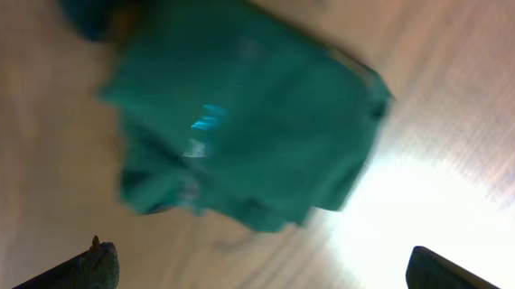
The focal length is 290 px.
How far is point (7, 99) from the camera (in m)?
0.238
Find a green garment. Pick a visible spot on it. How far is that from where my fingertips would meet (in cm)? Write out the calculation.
Where the fingertips would meet: at (261, 269), depth ≈ 9.5 cm
Green garment: at (213, 54), depth ≈ 18.5 cm
Forward = object depth − fingertip depth = 18.5 − 9.5 = 9.0 cm
Right of the fingertips ≈ -3.0 cm
Down from the fingertips ≈ -10.2 cm
Total distance = √(forward² + right² + down²) = √(9.0² + (-3.0)² + (-10.2)²) = 13.9 cm
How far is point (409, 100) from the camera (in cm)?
21.0
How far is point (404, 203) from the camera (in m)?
0.235
